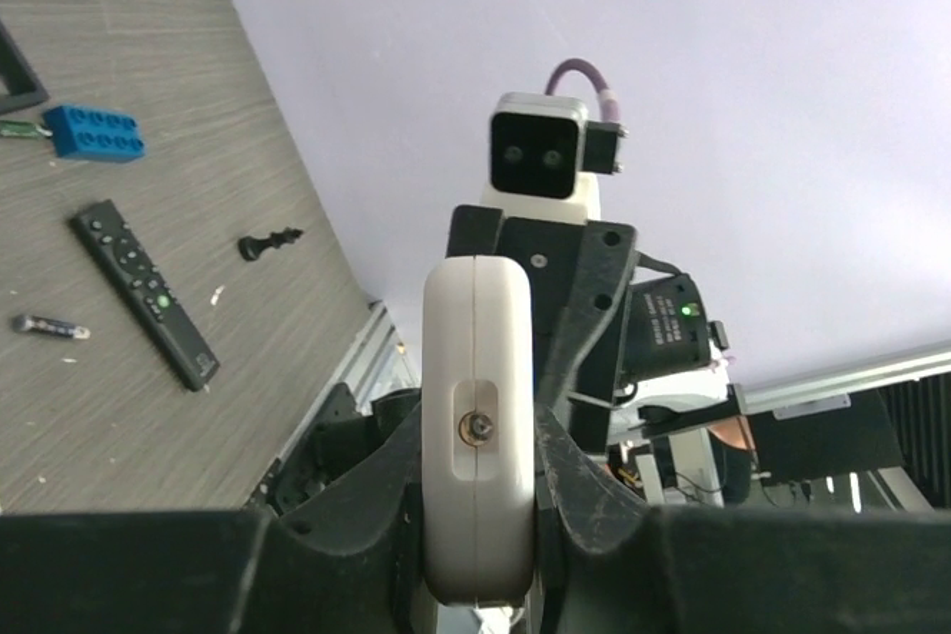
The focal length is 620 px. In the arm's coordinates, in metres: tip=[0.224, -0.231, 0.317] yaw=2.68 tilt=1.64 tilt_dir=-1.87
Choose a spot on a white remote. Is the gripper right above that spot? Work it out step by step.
White remote: pixel (478, 414)
Where the gripper would land: left of the picture
Offset right in the picture ≈ -0.039 m (as if seen from straight overhead; perspective puts the point's pixel right of the landing spot)
Offset up in the picture ≈ -0.042 m
Picture right, in the arm's axes = (cos(yaw), sin(yaw)) = (cos(2.68), sin(2.68)) = (-0.895, 0.445)
Picture up, in the arm's axes = (-sin(yaw), cos(yaw)) = (-0.445, -0.895)
Move = offset right × picture right + offset up × picture up = -0.039 × (-0.895, 0.445) + (-0.042) × (-0.445, -0.895) = (0.054, 0.020) m
New position = tip + move = (0.224, -0.231) + (0.054, 0.020) = (0.278, -0.211) m
Length of the move = √(0.054² + 0.020²) = 0.058 m
Lined up (within 0.02 m)? 0.058 ≥ 0.02, so no
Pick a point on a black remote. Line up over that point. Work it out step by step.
Black remote: pixel (145, 292)
Where the gripper would land: left of the picture
Offset right in the picture ≈ 0.053 m
Offset up in the picture ≈ 0.260 m
Picture right, in the arm's axes = (cos(yaw), sin(yaw)) = (cos(2.68), sin(2.68)) = (-0.895, 0.445)
Picture up, in the arm's axes = (-sin(yaw), cos(yaw)) = (-0.445, -0.895)
Move = offset right × picture right + offset up × picture up = 0.053 × (-0.895, 0.445) + 0.260 × (-0.445, -0.895) = (-0.163, -0.209) m
New position = tip + move = (0.224, -0.231) + (-0.163, -0.209) = (0.061, -0.440) m
Length of the move = √((-0.163)² + (-0.209)²) = 0.265 m
Lined up before moving (within 0.02 m)? 0.265 ≥ 0.02, so no
